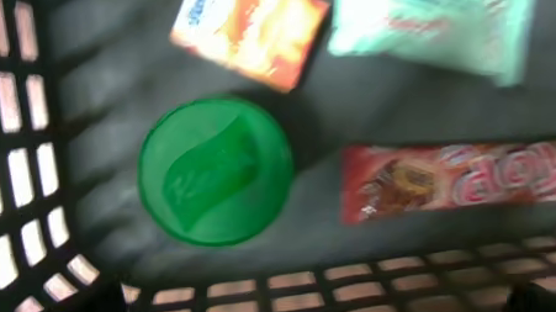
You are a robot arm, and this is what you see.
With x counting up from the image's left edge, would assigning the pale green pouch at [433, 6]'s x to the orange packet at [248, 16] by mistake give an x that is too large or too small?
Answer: too large
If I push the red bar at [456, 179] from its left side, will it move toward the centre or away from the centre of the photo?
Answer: away from the centre
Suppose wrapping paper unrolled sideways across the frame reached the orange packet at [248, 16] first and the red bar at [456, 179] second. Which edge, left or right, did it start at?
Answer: left
